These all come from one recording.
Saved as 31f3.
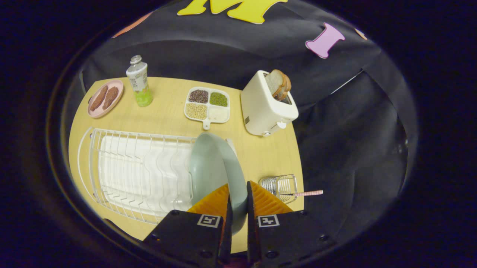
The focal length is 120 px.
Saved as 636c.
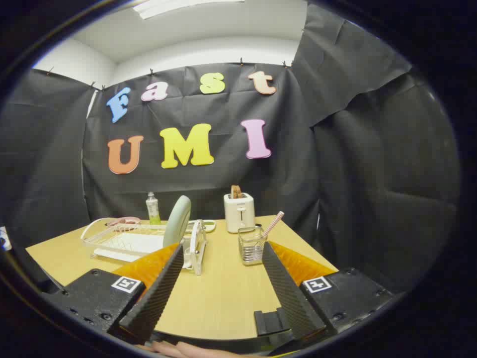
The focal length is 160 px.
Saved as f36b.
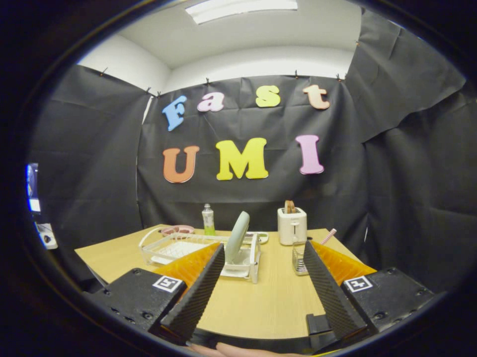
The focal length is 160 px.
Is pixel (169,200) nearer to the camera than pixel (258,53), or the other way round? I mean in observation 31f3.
Pixel (169,200)
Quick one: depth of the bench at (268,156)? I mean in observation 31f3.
Approximately 475 millimetres
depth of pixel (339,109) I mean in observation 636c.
Approximately 659 millimetres
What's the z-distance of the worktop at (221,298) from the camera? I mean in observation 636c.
Approximately 239 millimetres
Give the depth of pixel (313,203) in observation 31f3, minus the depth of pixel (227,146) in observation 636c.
-359 millimetres
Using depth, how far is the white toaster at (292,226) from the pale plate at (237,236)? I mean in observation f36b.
Approximately 333 millimetres
